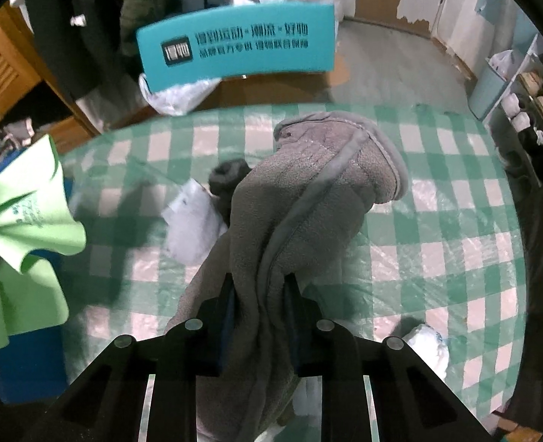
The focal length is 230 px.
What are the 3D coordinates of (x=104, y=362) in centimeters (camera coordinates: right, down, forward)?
(-5.2, 4.5, 4.9)

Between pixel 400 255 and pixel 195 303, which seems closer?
pixel 195 303

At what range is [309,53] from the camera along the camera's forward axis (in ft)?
1.06

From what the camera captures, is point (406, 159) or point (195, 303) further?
point (406, 159)

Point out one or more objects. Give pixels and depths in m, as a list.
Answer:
- green-and-white checked cover (439, 224): 0.206 m
- grey fleece cloth (308, 206): 0.111 m

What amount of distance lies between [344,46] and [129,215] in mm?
1172

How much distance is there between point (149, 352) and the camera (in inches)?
2.47

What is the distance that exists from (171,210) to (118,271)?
0.297ft

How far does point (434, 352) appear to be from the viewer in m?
0.13

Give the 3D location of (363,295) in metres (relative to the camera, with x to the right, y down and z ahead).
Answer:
(0.086, 0.068, 0.197)

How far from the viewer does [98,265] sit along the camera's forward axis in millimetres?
203

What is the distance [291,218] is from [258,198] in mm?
20

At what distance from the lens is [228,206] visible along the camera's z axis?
7.63 inches

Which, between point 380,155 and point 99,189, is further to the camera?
point 99,189

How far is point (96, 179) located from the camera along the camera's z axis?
0.23m

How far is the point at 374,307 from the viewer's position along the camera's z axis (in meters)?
0.19

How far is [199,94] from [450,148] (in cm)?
40.2

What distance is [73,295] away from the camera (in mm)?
188
